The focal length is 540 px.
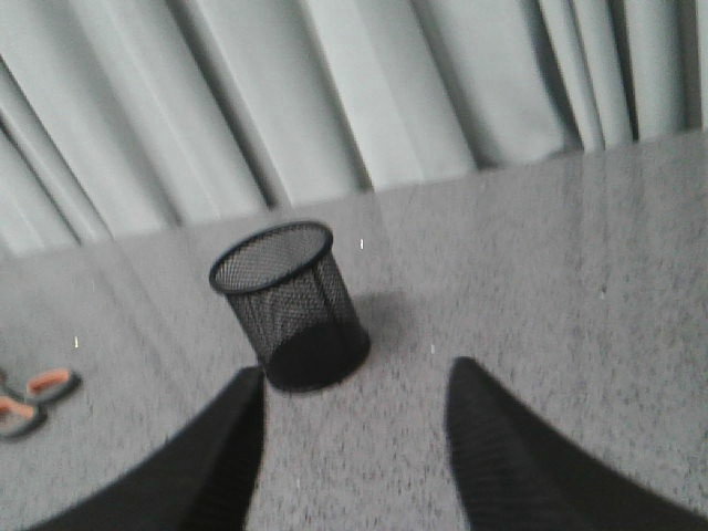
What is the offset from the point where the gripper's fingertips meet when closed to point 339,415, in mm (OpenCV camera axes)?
(-13, 74, 238)

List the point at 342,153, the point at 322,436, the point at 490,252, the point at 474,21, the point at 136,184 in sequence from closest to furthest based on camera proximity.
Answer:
1. the point at 322,436
2. the point at 490,252
3. the point at 474,21
4. the point at 342,153
5. the point at 136,184

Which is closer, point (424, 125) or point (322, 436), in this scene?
point (322, 436)

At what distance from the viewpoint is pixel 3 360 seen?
1.928 feet

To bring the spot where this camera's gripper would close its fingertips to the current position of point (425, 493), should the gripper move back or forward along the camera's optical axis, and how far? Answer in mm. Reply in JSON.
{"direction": "forward", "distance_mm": 169}

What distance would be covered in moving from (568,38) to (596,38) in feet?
0.09

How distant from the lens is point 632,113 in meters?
0.57

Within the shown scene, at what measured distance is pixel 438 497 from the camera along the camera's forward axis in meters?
0.28

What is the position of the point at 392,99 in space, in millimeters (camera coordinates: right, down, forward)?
(38, -173, 605)

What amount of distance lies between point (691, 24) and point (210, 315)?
533mm

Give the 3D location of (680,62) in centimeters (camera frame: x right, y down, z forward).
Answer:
(31.1, -18.5, 52.6)

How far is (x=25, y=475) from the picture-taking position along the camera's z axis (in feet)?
1.32

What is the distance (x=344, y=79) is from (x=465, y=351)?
37.4cm

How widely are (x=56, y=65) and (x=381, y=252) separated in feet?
1.62

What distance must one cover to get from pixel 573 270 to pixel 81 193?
2.307 ft

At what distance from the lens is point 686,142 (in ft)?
1.72

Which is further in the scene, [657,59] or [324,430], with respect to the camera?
[657,59]

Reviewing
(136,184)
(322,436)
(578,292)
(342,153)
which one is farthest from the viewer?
(136,184)

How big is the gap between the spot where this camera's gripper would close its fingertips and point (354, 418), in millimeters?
244

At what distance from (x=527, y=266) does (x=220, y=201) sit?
453mm

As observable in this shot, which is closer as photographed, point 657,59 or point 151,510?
point 151,510

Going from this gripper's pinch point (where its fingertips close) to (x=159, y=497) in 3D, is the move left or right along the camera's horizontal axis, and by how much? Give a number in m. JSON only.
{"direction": "left", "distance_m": 0.025}

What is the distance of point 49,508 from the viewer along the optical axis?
0.37 metres

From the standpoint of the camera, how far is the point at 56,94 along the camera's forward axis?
709mm

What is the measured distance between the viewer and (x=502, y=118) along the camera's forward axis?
0.63 m

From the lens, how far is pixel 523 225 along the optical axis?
489 mm

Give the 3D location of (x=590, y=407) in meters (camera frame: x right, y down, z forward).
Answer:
(0.127, 0.084, 0.300)
